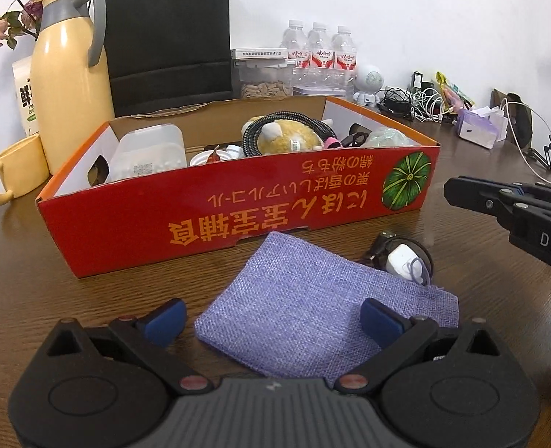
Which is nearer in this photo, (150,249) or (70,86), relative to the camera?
(150,249)

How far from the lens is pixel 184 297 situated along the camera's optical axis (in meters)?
0.16

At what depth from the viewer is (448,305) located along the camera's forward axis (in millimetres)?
148

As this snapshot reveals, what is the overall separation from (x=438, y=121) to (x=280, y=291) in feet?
2.52

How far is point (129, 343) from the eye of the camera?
72 millimetres

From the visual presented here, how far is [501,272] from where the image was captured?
177 mm

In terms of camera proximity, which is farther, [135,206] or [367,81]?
[367,81]

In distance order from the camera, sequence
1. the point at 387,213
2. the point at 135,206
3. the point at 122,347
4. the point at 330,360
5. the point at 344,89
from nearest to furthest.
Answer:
the point at 122,347, the point at 330,360, the point at 135,206, the point at 387,213, the point at 344,89

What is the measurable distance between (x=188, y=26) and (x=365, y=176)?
1.464 ft

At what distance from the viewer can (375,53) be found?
616mm

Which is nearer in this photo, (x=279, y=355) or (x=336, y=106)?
(x=279, y=355)

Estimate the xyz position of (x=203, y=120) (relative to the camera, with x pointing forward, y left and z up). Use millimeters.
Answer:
(349, 98, 144)

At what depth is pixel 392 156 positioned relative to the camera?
0.648 ft

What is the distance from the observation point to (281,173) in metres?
0.17

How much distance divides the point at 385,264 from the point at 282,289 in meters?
0.08

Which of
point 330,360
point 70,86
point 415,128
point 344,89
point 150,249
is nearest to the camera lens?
point 330,360

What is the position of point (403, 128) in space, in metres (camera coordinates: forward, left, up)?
(0.255, -0.135, 0.102)

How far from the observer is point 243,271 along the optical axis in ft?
0.57

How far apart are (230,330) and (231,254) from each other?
66 mm

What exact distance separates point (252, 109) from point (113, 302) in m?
0.31

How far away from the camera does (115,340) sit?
7.6 cm

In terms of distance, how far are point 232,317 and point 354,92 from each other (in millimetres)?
692

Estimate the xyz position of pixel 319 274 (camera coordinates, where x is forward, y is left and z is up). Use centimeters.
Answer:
(17.2, -2.8, -3.2)
